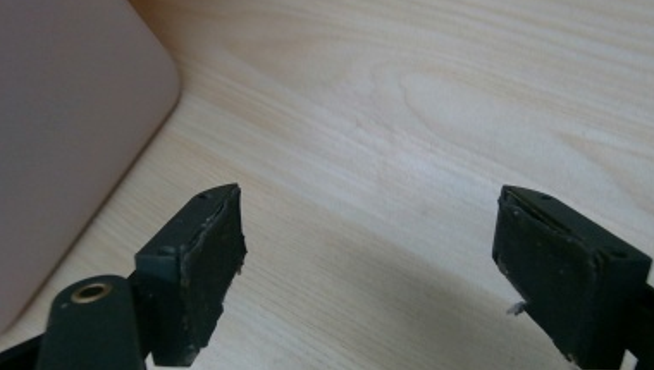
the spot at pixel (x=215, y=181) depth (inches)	6.4
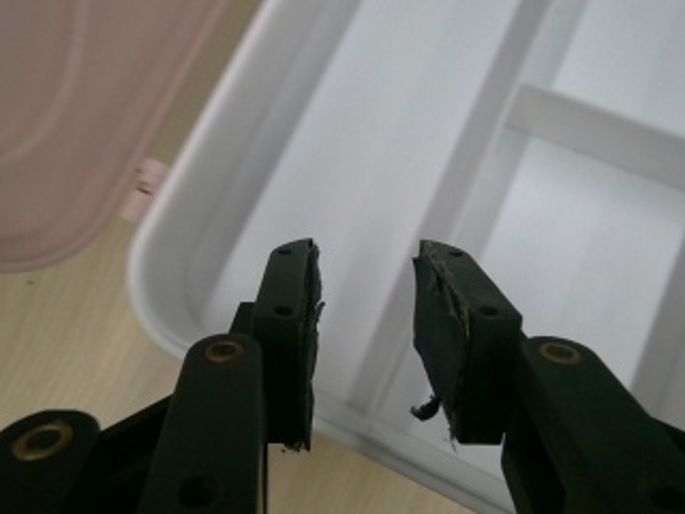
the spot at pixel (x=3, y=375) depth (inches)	10.0
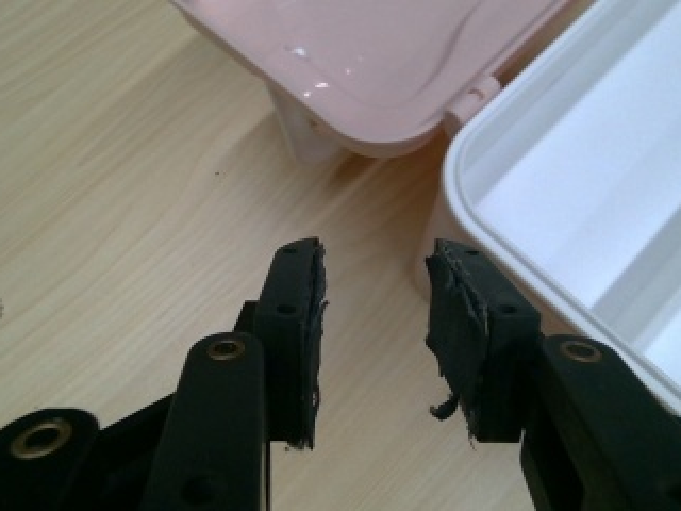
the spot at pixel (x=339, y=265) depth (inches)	10.7
